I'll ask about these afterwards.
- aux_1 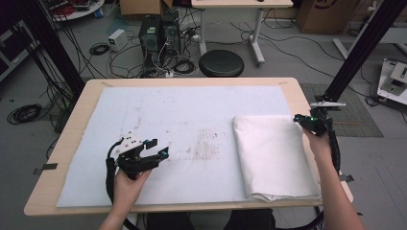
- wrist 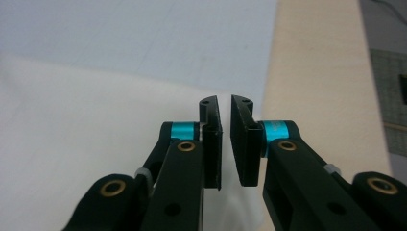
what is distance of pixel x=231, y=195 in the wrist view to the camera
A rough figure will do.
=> Approx. 14 centimeters
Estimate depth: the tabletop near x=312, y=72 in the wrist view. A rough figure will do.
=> Approx. 22 centimeters
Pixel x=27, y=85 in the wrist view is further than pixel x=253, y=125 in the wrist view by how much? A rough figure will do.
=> Approx. 12 centimeters
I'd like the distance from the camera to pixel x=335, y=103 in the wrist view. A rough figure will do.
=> Approx. 20 centimeters
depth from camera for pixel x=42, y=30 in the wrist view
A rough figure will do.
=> Approx. 25 centimeters
